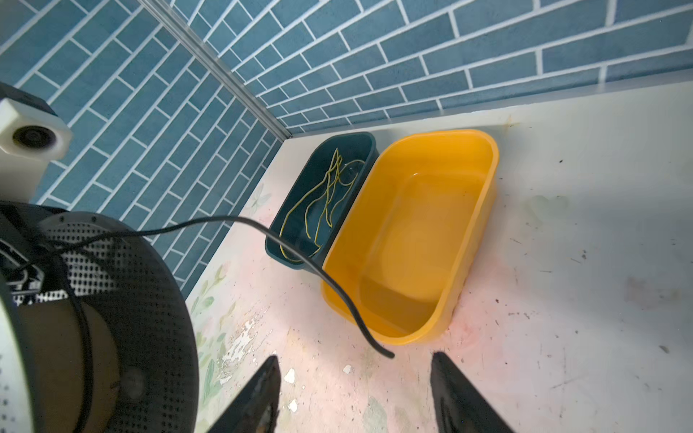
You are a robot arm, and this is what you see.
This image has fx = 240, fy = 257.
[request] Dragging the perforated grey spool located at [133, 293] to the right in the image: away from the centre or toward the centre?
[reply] Toward the centre
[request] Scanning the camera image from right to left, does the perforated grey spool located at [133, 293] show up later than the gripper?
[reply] Yes
